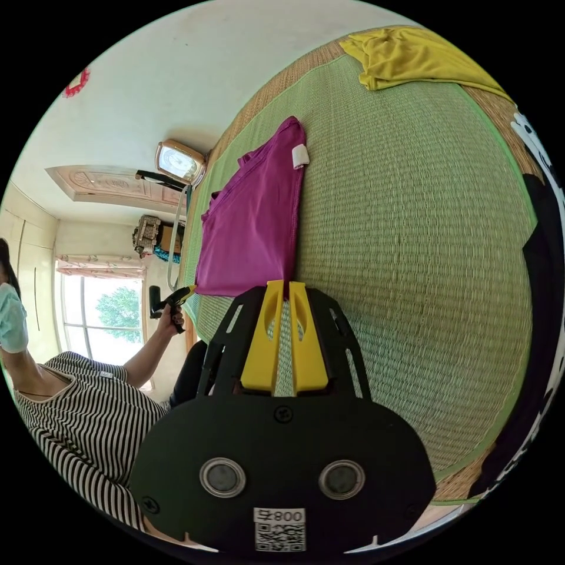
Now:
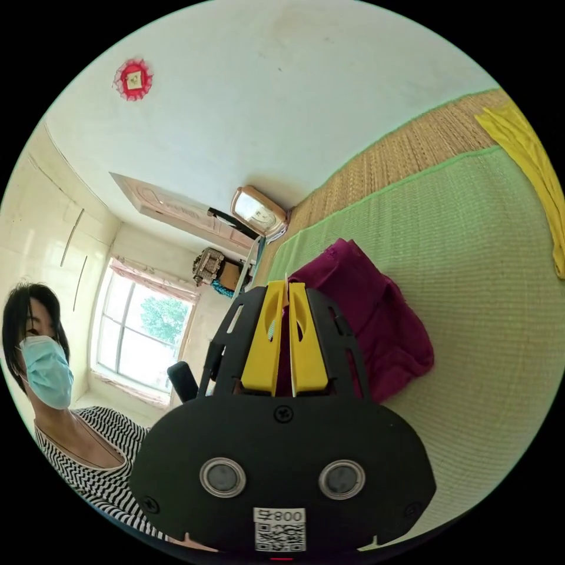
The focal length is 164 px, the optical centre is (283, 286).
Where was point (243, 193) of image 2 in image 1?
[164, 147]
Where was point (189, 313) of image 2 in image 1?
[141, 291]
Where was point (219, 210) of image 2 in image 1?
[145, 170]
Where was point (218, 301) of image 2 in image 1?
[164, 269]
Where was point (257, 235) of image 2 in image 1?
[183, 185]
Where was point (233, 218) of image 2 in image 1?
[159, 174]
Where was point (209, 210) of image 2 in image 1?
[137, 173]
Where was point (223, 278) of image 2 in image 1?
[163, 242]
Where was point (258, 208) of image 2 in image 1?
[179, 158]
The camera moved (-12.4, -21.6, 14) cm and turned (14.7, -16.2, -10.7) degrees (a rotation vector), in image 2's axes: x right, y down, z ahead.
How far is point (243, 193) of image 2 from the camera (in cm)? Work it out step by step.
Same point in image 1: (164, 147)
Lens distortion: too large to triangulate
Estimated depth ≈ 88.7 cm
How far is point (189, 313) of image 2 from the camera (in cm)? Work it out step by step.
Same point in image 1: (141, 291)
Lens distortion: too large to triangulate
Estimated depth ≈ 301.3 cm
